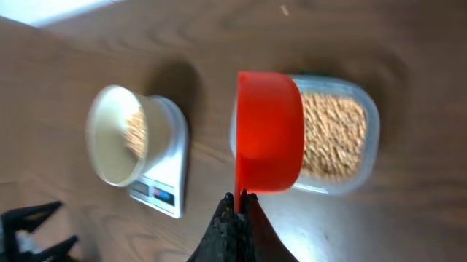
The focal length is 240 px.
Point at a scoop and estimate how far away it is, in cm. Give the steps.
Pixel: (270, 110)
Endpoints: (236, 141), (303, 143)
Size in the image = √((303 − 236)² + (143 − 141)²) = 67 px
Real size ≈ 2.9 cm
Depth = focal length × real size ÷ size in the image = 240 × 2.9 ÷ 67 = 10.4 cm
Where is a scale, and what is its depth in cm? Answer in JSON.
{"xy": [156, 189], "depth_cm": 46.8}
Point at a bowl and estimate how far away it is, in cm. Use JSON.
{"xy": [318, 84], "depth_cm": 25.3}
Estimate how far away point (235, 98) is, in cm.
39.2
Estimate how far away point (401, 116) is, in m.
0.269
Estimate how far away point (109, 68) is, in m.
0.602
